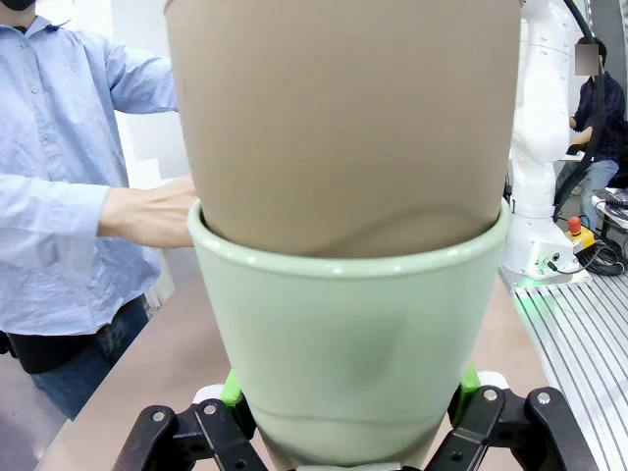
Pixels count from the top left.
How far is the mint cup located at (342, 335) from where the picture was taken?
I'd say 6.2 centimeters.

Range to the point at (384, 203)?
5.4 centimeters from the camera.

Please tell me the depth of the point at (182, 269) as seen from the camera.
I'd say 220.0 centimeters.

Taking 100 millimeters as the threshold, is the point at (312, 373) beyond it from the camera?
No

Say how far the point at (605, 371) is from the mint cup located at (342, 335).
The distance is about 69.5 centimeters.

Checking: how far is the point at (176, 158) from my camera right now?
Estimated at 214.7 centimeters.

